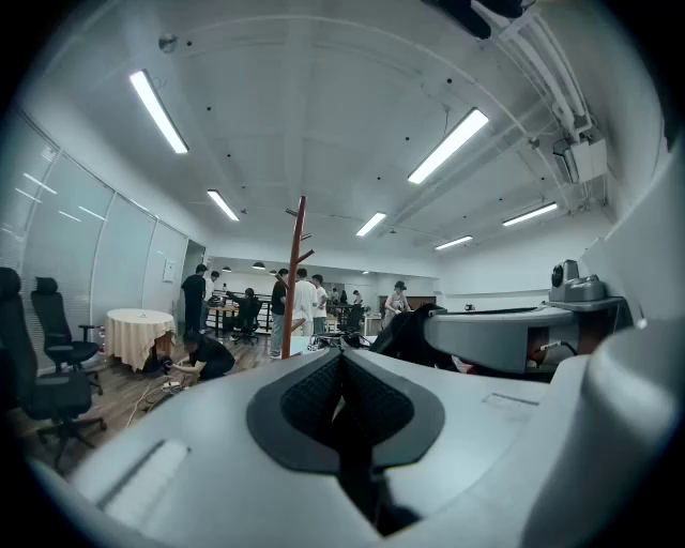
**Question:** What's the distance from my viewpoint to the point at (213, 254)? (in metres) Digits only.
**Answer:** 4.143

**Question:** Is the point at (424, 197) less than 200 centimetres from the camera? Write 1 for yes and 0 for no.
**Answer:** 0

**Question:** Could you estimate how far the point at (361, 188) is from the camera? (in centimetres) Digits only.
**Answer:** 338.6

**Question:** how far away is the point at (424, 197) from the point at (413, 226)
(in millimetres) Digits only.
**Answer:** 1311

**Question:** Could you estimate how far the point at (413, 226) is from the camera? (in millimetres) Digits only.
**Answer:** 4483

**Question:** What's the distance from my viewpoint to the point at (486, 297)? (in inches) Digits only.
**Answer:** 159.9

